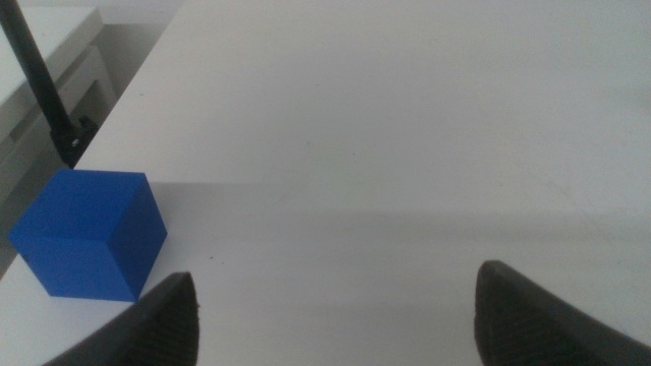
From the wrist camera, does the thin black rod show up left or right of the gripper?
Left
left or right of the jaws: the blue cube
Left
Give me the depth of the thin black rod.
About 16.4 inches
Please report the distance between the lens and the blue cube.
About 8.4 inches
